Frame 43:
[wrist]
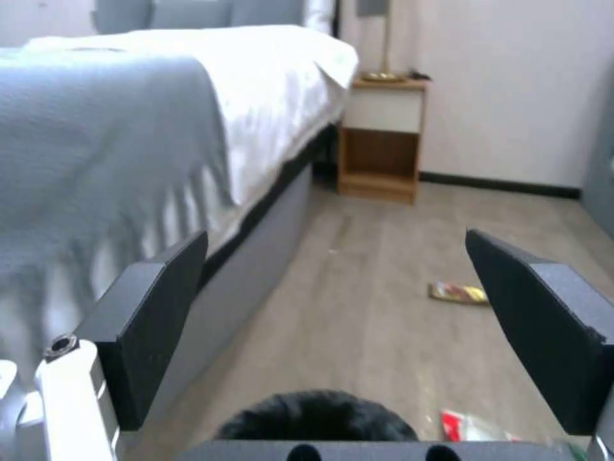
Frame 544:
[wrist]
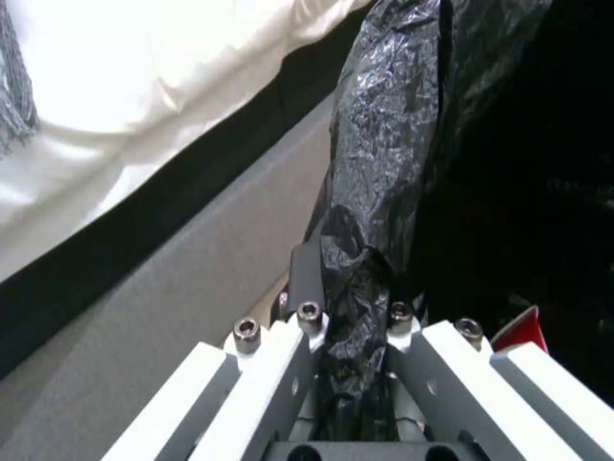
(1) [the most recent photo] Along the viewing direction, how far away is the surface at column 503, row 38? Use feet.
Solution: 0.4 ft.
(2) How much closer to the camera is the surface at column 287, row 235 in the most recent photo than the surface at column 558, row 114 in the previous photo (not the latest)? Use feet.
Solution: 3.1 ft.
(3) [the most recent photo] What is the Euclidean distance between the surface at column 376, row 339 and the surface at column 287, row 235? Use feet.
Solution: 1.7 ft.
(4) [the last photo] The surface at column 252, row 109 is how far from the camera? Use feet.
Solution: 1.7 ft.
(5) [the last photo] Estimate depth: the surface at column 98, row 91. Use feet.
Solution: 0.9 ft.
